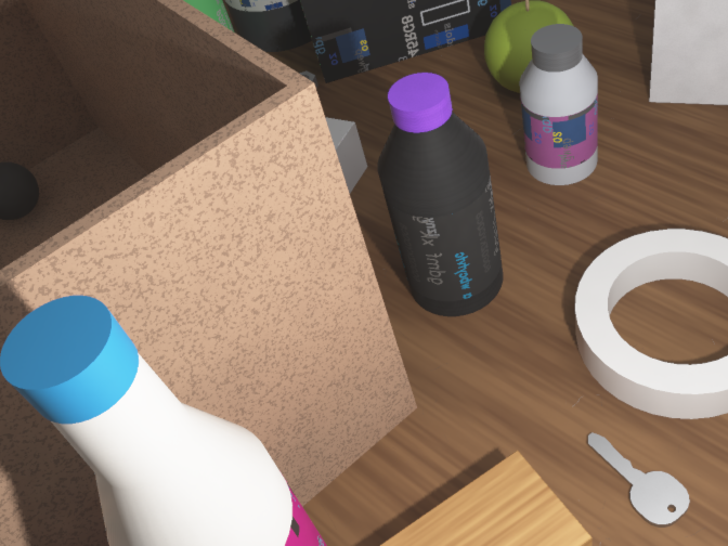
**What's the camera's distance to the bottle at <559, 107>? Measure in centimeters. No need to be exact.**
Roughly 49 centimeters.

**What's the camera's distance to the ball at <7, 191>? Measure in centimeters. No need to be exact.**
Roughly 60 centimeters.

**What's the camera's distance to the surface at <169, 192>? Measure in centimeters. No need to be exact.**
Roughly 27 centimeters.

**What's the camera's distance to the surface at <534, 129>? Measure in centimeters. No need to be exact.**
Roughly 51 centimeters.

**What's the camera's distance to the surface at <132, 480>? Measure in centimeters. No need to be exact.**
Roughly 24 centimeters.

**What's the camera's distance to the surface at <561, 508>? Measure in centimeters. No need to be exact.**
Roughly 36 centimeters.

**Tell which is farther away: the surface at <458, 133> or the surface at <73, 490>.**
The surface at <458, 133>.

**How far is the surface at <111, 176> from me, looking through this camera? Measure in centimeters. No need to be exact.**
Roughly 64 centimeters.

